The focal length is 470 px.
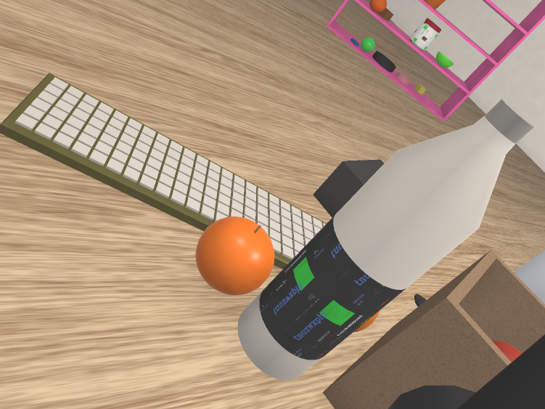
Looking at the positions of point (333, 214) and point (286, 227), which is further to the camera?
point (333, 214)

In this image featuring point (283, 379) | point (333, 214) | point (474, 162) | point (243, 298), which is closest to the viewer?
point (474, 162)

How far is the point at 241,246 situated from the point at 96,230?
5.51 inches

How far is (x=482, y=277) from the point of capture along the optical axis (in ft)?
1.84

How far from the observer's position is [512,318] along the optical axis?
1.795 ft

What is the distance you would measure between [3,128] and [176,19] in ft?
1.94

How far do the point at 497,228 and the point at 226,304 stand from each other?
104.5cm

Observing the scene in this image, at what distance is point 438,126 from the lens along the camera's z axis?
1.81 meters

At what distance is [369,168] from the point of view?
0.79 meters

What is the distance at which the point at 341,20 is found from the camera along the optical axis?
218.8 centimetres

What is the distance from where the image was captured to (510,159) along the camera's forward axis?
7.484ft

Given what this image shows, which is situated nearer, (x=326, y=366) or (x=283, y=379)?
(x=283, y=379)

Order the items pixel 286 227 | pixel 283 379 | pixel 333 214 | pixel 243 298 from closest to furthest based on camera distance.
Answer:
1. pixel 283 379
2. pixel 243 298
3. pixel 286 227
4. pixel 333 214

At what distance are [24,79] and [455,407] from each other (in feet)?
1.80

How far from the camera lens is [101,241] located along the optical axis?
0.45 m

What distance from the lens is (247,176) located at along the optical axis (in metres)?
0.70

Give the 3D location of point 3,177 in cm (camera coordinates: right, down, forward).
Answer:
(-24.7, -2.5, 43.4)

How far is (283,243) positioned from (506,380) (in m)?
0.37

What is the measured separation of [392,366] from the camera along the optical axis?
434 millimetres

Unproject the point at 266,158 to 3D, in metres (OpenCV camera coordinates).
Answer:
(-0.009, -0.074, 0.772)

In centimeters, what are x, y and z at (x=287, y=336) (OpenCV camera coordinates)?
(1.4, 12.0, 42.8)

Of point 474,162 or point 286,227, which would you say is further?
point 286,227

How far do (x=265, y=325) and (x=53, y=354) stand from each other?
0.18 meters
